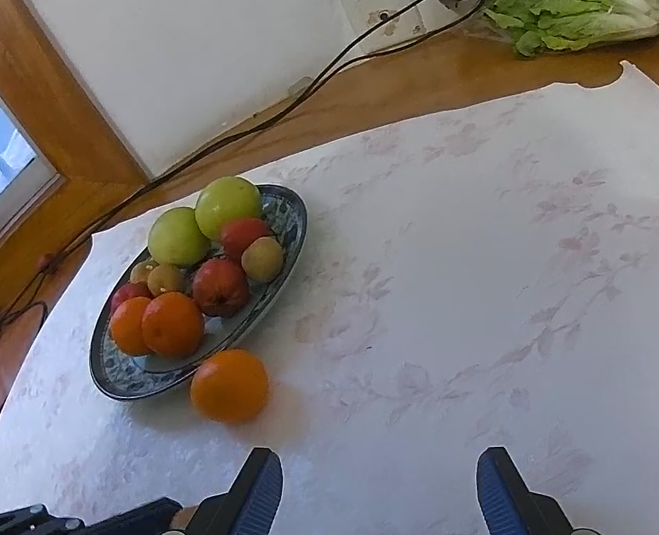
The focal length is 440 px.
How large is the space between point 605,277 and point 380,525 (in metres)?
0.13

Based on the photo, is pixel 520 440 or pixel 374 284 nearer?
pixel 520 440

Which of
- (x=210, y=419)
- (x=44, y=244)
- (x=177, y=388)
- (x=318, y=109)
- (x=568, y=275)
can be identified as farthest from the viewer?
(x=44, y=244)

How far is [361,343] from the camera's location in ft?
0.63

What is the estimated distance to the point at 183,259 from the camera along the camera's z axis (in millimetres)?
284

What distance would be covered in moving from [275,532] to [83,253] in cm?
49.0

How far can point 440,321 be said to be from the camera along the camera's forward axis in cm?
18.1

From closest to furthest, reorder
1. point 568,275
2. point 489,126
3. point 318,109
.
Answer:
point 568,275, point 489,126, point 318,109

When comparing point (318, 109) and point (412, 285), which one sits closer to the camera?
point (412, 285)

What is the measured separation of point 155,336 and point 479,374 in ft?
0.54

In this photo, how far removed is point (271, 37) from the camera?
505 mm

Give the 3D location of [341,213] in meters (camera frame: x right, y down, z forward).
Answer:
(0.007, -0.034, 0.275)

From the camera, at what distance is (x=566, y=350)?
143 mm

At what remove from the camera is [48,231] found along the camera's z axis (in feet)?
1.78

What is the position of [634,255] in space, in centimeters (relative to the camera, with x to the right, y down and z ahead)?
(13.0, -1.1, 15.5)

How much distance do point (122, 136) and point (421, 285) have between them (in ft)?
1.62

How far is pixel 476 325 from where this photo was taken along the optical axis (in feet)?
0.56

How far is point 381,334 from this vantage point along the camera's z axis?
191mm

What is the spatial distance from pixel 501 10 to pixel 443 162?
10.62 inches

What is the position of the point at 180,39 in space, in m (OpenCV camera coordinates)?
(-0.193, -0.296, 0.477)

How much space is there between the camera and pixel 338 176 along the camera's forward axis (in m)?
0.31

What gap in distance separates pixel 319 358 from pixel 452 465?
83mm

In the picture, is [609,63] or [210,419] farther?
[609,63]
